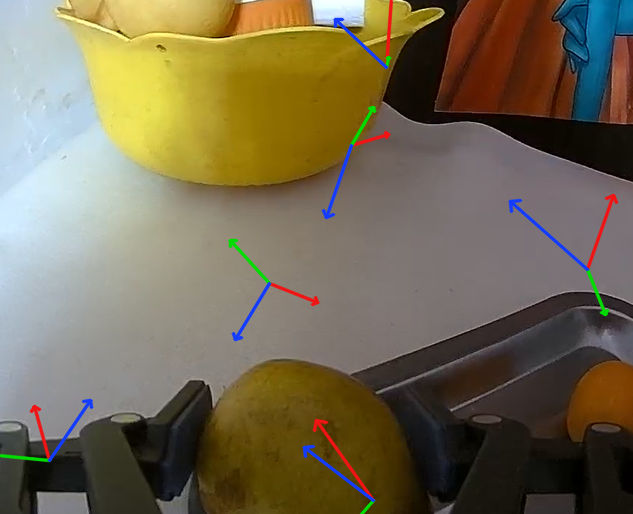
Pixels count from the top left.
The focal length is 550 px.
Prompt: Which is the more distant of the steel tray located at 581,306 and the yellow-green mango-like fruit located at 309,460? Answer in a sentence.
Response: The more distant is the steel tray.

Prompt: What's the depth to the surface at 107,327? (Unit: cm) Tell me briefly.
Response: Depth: 20.3 centimetres.

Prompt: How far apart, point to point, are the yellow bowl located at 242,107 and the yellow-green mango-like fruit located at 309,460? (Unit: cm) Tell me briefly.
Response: Looks like 17.2 centimetres.

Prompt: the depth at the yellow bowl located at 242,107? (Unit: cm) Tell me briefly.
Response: About 23.6 centimetres from the camera.

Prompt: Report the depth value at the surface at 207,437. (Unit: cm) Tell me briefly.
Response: Somewhere near 12.0 centimetres.

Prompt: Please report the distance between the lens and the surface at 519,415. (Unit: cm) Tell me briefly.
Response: Around 18.4 centimetres.

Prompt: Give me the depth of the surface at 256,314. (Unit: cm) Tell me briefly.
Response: Estimated at 21.9 centimetres.

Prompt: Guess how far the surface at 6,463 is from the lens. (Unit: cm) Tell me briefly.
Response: Depth: 7.7 centimetres.

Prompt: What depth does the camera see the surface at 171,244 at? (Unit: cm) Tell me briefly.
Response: Estimated at 24.9 centimetres.

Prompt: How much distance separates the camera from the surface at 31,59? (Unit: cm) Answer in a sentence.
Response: The surface at 31,59 sits about 27.5 centimetres away.

